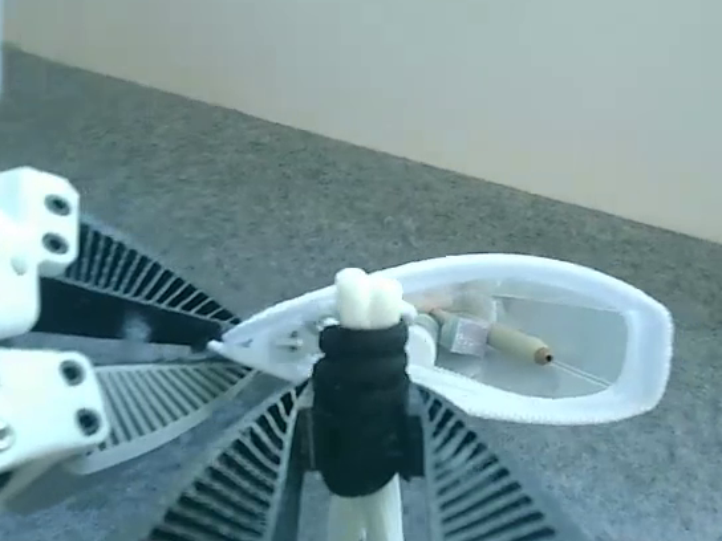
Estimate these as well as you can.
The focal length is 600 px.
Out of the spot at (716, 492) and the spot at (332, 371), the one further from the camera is the spot at (716, 492).
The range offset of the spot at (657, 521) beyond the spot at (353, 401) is 0.16 m.
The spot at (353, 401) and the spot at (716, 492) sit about 0.26 m from each other.
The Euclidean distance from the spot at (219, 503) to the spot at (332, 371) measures 0.03 m.
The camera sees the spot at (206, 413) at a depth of 0.16 m.
